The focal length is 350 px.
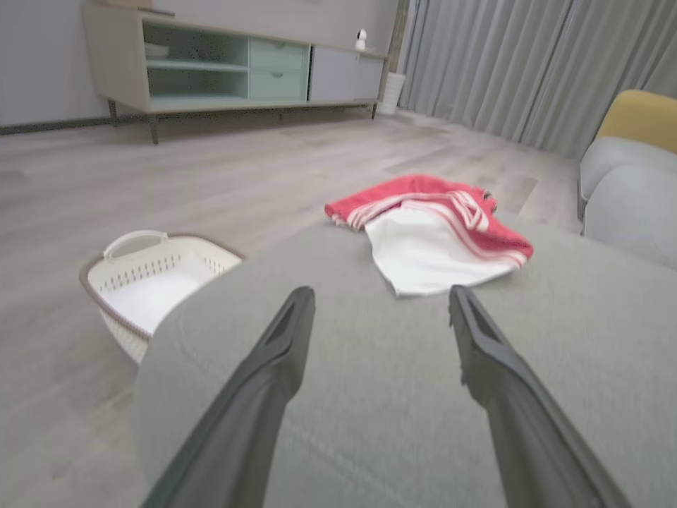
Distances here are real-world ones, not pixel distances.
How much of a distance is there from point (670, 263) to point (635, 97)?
2449 mm

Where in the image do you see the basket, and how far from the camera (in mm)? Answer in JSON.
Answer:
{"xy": [147, 282], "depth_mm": 760}

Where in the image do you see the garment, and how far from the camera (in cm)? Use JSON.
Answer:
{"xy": [432, 229], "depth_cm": 33.4}

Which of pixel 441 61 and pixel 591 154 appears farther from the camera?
pixel 441 61

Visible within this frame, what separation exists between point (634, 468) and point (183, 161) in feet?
5.495

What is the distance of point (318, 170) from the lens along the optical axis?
168.6 centimetres

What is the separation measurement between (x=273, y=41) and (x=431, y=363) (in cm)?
210.3

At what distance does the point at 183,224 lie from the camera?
1.096 meters

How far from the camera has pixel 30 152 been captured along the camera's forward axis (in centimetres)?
142.2

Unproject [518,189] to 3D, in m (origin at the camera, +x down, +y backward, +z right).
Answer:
(-0.383, -1.936, 1.063)

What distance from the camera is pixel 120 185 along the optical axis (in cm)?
126.8

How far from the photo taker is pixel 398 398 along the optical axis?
8.51 inches

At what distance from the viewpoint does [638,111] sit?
7.042 ft

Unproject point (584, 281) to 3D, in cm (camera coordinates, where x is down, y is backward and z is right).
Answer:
(2.9, -32.9, 25.7)

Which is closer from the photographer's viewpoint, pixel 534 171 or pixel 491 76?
pixel 534 171

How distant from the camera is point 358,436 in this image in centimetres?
20.2

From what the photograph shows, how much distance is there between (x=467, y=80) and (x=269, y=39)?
244.0 centimetres

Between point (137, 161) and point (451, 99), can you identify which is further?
point (451, 99)

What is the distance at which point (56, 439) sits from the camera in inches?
20.71
